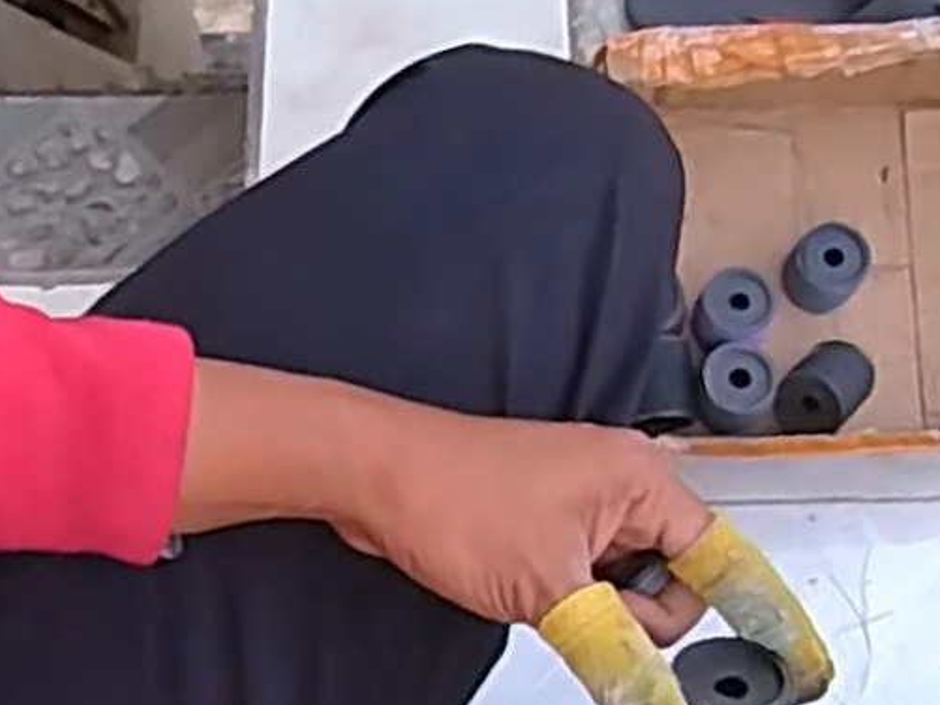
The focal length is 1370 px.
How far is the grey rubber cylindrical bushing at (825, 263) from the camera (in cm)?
84.9
